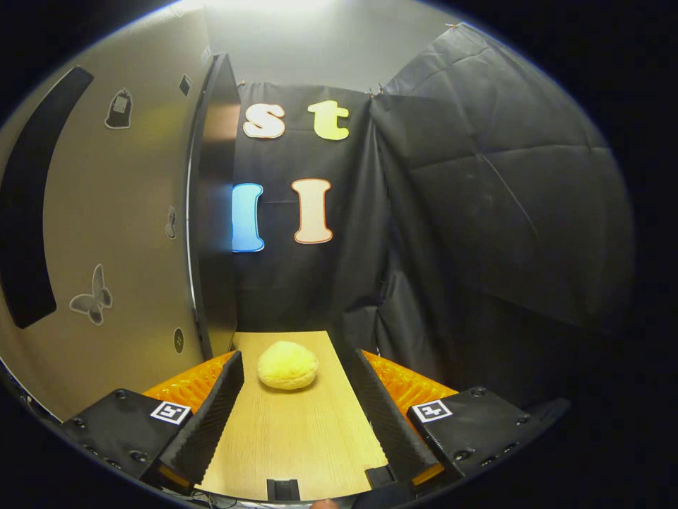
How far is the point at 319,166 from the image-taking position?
3.077ft

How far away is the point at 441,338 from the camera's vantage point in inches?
26.23

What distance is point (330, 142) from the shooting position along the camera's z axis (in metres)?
0.941

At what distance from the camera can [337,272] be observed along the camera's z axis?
100.7 cm

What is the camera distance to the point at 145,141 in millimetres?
154

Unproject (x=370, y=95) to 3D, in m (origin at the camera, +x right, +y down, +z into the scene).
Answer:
(0.236, -1.017, 0.977)

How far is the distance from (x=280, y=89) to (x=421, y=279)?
122.6 cm

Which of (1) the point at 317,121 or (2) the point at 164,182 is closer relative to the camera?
(2) the point at 164,182

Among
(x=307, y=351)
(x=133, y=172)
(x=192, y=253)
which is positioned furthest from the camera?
(x=307, y=351)

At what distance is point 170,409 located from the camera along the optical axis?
47 millimetres

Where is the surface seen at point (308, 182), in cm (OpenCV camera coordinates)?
(-12.2, -36.0, 93.2)

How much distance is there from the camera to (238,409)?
1.315ft

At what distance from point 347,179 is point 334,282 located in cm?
53.1

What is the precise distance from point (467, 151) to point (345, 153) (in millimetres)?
629

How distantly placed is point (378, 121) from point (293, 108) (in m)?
0.420

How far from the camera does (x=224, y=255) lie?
1.730 ft

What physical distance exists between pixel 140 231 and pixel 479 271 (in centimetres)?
68.4

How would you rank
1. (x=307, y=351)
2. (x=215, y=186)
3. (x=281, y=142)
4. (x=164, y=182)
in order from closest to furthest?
(x=164, y=182) < (x=215, y=186) < (x=307, y=351) < (x=281, y=142)

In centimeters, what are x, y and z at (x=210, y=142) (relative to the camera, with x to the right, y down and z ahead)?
(-23.9, -25.7, 33.8)

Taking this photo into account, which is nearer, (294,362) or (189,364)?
(189,364)

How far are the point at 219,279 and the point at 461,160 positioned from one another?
2.338ft

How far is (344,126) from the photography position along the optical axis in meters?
0.952
